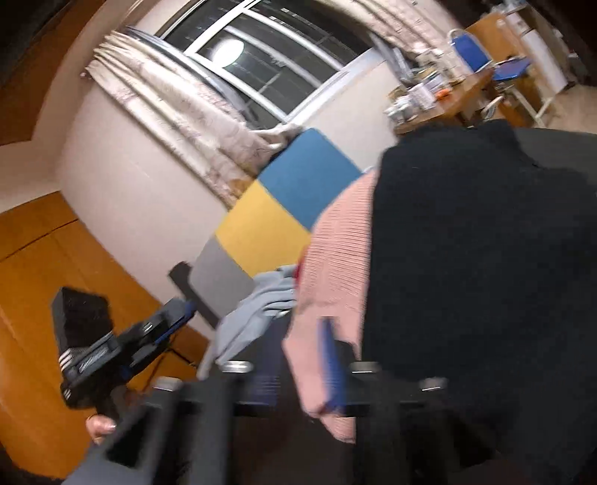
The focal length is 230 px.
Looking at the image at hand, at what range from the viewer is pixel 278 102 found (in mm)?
1185

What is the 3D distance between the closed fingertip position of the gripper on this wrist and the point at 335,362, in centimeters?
4.6

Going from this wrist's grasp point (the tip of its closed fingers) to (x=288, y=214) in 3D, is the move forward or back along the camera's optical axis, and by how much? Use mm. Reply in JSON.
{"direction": "forward", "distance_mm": 939}

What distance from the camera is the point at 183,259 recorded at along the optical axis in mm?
1456

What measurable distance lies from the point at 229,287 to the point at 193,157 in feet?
2.546

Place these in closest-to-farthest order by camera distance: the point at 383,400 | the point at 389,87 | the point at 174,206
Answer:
1. the point at 383,400
2. the point at 389,87
3. the point at 174,206

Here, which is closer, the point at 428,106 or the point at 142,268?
the point at 428,106

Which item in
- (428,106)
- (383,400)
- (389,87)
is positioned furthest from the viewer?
(389,87)

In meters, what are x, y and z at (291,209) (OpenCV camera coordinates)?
(-0.030, -0.236, 1.061)

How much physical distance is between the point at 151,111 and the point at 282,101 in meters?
0.836

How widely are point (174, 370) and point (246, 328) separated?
817 millimetres

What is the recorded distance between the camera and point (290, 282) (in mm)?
1013

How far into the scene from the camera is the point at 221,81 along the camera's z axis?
107.1cm

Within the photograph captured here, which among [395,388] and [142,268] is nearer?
[395,388]

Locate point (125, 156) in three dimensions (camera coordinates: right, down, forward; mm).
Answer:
(-1204, -726, 1142)

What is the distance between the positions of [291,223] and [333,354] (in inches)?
39.66

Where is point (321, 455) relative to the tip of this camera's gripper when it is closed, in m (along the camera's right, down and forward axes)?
(0.029, 0.218, 0.089)

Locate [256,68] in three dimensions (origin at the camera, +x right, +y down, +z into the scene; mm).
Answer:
(-273, -1247, 1091)

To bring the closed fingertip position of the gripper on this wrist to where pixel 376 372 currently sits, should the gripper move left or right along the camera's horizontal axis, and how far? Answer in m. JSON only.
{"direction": "right", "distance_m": 0.030}

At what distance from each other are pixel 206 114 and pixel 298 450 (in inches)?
50.21

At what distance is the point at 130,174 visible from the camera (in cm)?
119.8

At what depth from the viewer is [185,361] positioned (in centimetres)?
139.1

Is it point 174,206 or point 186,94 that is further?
point 174,206

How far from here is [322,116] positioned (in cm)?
113.5

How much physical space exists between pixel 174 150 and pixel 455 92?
1.521 meters

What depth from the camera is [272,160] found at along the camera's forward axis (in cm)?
107.5

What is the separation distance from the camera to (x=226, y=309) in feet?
4.357
